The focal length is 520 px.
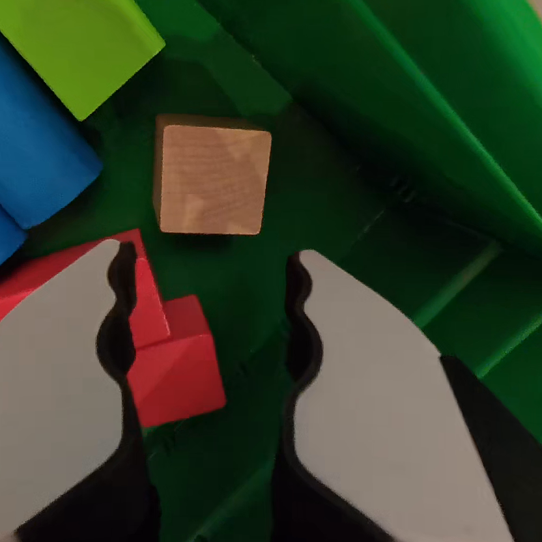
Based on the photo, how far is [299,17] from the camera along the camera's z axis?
4.67 inches

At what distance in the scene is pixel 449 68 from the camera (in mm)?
97

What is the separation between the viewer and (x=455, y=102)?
0.106 m

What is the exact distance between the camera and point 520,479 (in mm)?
75

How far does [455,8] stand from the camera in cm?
8.2

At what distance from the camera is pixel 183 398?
0.558 ft

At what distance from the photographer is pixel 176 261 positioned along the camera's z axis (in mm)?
184

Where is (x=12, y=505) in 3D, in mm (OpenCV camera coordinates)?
(-33, 30, 61)

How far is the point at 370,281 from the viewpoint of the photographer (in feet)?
0.601

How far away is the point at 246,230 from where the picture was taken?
0.155 metres
